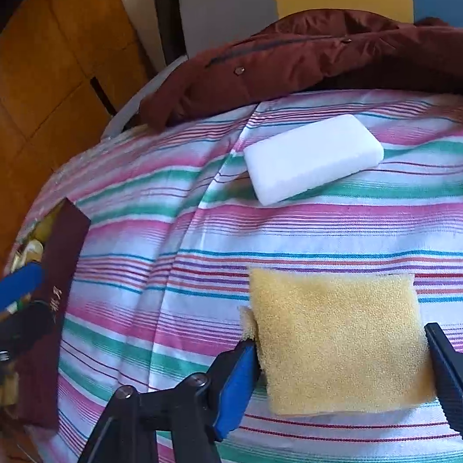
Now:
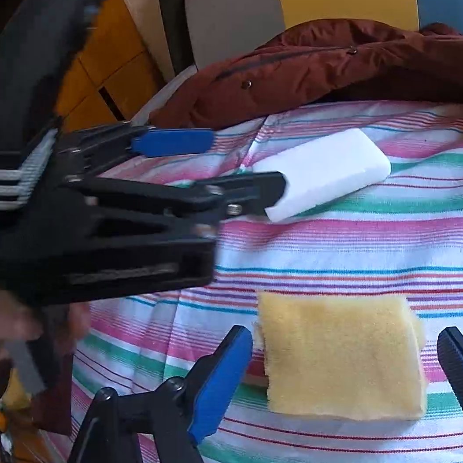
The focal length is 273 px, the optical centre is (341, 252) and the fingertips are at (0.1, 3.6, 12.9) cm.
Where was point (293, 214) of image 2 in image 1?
[284, 198]
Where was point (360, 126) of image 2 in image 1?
[352, 113]
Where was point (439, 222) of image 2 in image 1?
[432, 208]
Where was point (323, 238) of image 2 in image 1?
[314, 222]
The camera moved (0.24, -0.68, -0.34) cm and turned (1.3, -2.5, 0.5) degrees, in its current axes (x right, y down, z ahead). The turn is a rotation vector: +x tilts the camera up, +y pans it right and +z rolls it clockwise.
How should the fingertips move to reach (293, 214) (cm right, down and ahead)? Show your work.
Match in image 1: (284, 198)
Lens distortion: small
Without the rotation = (284, 198) rotated by (-1.3, 2.5, -0.5) degrees = (296, 205)
Shift in y = 205 - 214 = -9 px, too small to triangulate
Estimated depth ~ 20.1 cm
Right of the camera = (x - centre x) * depth / focal length = (293 - 341) * 20.1 / 273 = -3.5 cm
Down from the camera = (y - centre y) * depth / focal length = (214 - 252) * 20.1 / 273 = -2.8 cm
Offset = (right, down, depth) - fingertips = (-3.5, -2.8, 20.1) - (0.1, 3.6, 12.9) = (-3.6, -6.4, 7.2) cm
If I closed now, would that point be between the fingertips? no
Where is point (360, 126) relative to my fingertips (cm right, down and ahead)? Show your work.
Match in image 1: (352, 113)
Lens distortion: too large to triangulate
Estimated depth ~ 26.0 cm
Right of the camera ~ 1.9 cm
Down from the camera ~ -13.0 cm
Offset = (right, down, depth) - fingertips = (1.9, -13.0, 26.0) - (0.1, 3.6, 12.9) = (1.8, -16.6, 13.1) cm
If I closed now, would that point be between the fingertips? no
